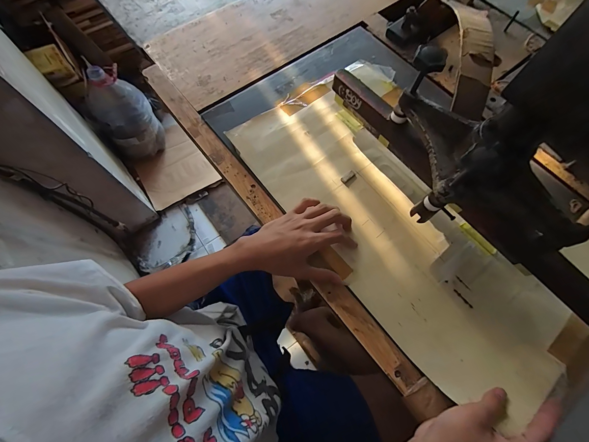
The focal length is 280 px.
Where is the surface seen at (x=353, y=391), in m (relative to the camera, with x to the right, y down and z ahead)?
(0.104, 0.302, 0.494)

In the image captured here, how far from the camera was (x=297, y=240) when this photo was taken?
1.221ft

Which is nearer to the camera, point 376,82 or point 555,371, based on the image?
point 555,371

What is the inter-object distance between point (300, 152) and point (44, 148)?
2.513 feet

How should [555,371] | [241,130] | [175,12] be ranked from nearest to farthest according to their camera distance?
[555,371] → [241,130] → [175,12]

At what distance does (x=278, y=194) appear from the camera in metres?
0.439

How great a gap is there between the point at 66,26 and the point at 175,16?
960 millimetres

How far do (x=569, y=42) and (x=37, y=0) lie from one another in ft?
5.460

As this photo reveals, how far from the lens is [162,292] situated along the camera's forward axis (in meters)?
0.412

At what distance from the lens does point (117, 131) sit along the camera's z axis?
4.109 ft

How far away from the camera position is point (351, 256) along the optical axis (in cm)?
40.6

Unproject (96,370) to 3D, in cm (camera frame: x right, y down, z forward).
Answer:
(-15.0, 11.3, 21.1)

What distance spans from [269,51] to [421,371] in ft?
2.006

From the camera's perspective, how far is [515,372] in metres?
0.334

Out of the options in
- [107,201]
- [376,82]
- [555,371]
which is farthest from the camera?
[107,201]

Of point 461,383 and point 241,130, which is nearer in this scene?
point 461,383

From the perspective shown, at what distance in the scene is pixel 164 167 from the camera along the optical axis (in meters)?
1.442

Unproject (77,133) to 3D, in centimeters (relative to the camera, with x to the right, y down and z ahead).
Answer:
(-73.1, -29.6, 93.9)

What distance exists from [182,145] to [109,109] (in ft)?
1.158

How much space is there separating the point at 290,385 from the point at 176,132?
1412 millimetres

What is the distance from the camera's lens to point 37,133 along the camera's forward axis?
734 mm

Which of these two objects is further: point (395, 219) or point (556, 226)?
point (395, 219)

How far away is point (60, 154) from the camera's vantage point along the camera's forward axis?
2.650ft
